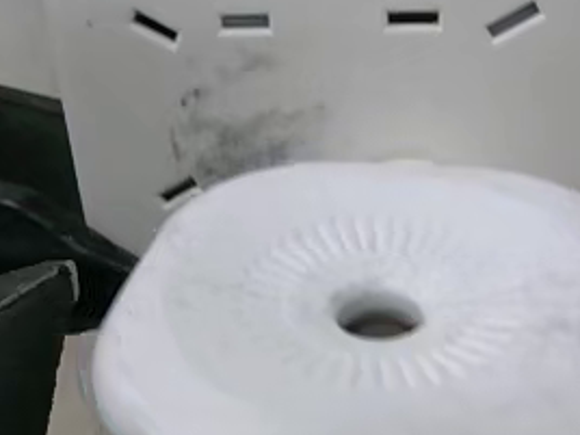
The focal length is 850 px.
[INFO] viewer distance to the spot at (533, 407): 71 millimetres
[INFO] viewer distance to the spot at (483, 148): 117 millimetres
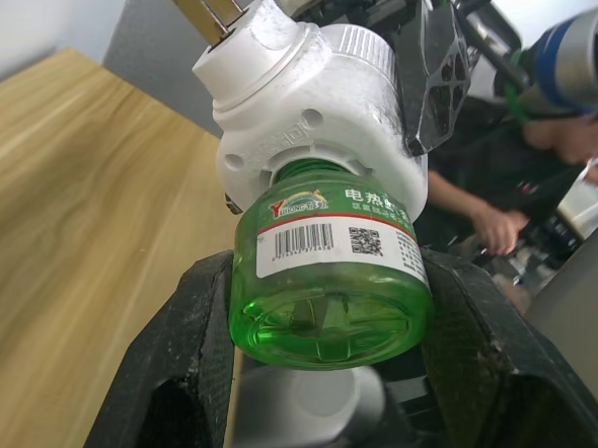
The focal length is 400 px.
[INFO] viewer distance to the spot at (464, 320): 67 millimetres
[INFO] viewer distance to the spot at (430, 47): 108 millimetres
